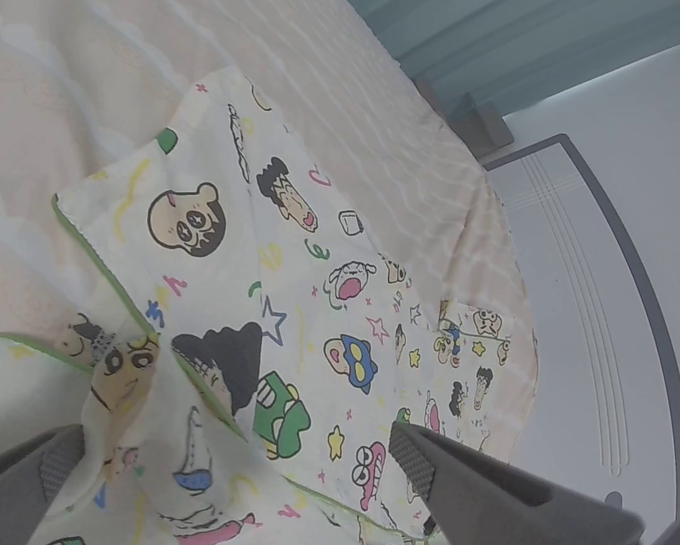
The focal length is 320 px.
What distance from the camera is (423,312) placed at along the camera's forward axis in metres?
0.394

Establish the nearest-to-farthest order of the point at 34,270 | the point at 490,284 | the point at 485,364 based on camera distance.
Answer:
the point at 34,270 → the point at 485,364 → the point at 490,284

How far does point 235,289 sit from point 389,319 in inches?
7.36

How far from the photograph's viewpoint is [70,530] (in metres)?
0.073

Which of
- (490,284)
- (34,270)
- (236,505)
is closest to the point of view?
(34,270)

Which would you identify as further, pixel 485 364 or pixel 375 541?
pixel 485 364

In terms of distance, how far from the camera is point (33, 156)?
9.0cm

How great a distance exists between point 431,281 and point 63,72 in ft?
1.517

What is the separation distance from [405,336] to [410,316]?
0.090 feet

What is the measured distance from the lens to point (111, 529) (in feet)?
0.270

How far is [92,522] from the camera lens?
7.9cm

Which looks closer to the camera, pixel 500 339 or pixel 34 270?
pixel 34 270

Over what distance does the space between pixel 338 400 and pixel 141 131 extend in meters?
0.208

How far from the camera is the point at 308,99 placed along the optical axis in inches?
13.14

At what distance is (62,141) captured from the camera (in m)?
0.101

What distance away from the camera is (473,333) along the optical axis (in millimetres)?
484

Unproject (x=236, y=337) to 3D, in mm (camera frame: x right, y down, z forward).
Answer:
(-47, 31, 145)

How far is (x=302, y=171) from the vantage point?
258 millimetres

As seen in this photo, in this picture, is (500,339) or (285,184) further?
(500,339)

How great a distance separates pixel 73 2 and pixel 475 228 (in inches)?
25.83

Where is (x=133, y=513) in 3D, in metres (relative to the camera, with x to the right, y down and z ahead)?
(-0.072, 0.096, 0.090)

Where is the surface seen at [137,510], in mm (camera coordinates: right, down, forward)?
(-71, 95, 91)

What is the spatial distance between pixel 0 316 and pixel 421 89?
160.0 centimetres
